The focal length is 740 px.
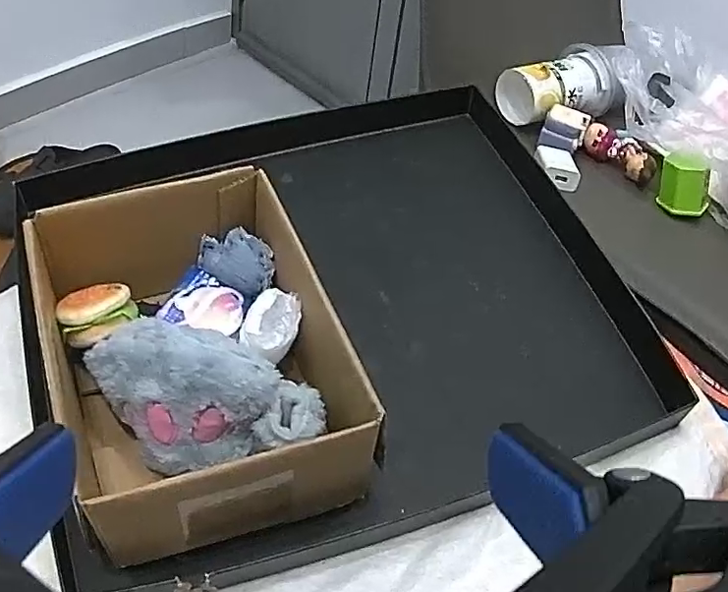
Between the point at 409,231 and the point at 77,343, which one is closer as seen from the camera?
the point at 77,343

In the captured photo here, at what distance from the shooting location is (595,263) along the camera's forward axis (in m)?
0.551

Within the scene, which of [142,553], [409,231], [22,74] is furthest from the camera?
[22,74]

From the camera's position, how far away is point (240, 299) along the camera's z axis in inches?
18.46

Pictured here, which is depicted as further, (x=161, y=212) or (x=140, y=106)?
(x=140, y=106)

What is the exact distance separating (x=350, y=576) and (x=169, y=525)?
11.1 cm

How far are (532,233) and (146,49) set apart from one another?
1.210 meters

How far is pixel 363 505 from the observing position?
1.385 feet

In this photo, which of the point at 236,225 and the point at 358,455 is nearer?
the point at 358,455

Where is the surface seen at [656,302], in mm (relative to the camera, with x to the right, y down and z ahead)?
(253, 8, 594)

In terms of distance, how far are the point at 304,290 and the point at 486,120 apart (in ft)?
1.014

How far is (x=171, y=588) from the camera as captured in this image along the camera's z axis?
0.360 metres

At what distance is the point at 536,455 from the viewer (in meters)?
0.119

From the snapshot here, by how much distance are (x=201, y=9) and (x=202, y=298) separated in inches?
51.77

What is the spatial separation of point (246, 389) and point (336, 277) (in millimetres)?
182

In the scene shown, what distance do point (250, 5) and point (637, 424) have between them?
140.9 cm

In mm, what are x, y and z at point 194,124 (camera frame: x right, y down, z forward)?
(-344, -350, 1434)

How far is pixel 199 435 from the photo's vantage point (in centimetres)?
38.6

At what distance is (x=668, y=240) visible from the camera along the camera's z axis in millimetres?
664

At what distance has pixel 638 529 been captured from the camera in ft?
0.278

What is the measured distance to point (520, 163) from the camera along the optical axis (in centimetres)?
61.9

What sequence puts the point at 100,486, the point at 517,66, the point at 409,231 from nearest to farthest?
the point at 100,486
the point at 409,231
the point at 517,66

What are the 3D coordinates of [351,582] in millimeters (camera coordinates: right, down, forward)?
(-4, 162, 391)
